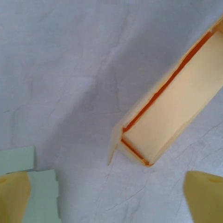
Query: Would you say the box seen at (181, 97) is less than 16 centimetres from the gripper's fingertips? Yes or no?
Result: yes
